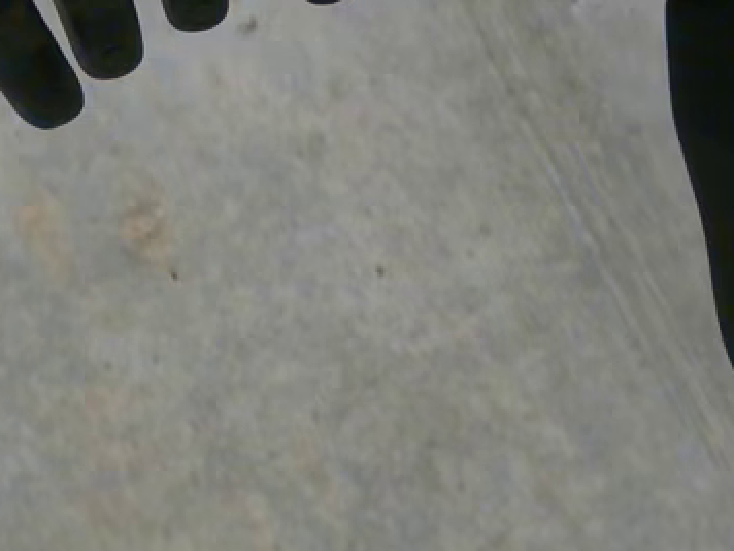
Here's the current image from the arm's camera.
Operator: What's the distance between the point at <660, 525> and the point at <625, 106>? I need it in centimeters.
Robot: Around 25.9 cm
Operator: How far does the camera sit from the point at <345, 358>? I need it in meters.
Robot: Around 0.484 m
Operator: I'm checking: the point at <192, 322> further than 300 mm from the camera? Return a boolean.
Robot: True
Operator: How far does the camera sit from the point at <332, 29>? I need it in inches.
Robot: Around 19.9 in
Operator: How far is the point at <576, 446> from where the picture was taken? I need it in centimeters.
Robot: Around 48.8 cm
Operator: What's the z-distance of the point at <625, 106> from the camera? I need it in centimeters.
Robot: Around 51.4 cm
